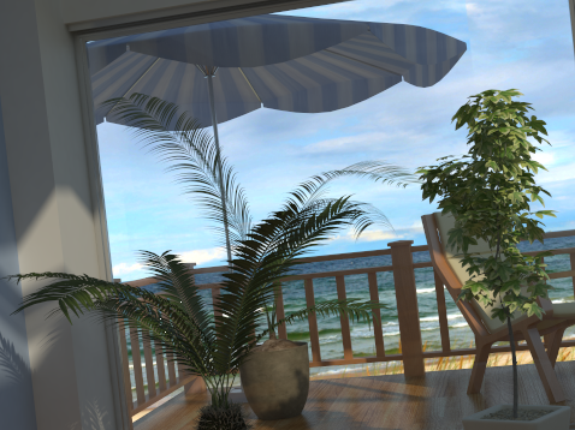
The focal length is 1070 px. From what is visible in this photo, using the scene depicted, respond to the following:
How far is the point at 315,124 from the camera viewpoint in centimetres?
464

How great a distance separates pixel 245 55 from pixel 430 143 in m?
0.89

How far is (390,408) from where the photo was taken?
4.59m

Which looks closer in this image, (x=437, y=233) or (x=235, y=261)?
(x=235, y=261)

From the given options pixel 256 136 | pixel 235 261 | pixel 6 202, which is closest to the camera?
pixel 235 261

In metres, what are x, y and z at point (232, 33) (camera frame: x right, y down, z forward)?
(-0.24, -0.80, 4.70)

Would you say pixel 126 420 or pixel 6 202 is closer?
pixel 6 202

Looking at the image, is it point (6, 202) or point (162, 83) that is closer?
point (6, 202)

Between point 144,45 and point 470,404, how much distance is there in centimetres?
212

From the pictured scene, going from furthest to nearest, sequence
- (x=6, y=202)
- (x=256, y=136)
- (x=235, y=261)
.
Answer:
(x=256, y=136)
(x=6, y=202)
(x=235, y=261)

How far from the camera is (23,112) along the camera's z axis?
4438 mm

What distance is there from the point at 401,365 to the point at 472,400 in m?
0.33

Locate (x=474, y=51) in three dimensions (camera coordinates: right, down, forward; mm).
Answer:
(781, -687, 4515)

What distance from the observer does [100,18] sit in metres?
4.70

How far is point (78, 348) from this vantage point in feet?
14.7

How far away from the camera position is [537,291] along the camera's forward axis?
3.80m

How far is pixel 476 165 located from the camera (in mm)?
3786

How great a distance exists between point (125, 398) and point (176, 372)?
269 millimetres

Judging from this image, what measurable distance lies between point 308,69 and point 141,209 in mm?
976

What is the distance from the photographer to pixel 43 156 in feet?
14.5

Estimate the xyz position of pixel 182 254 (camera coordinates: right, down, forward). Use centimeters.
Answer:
(-47, 17, 475)

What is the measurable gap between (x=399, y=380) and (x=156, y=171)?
1.41 m

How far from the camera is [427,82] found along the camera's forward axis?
4552 millimetres
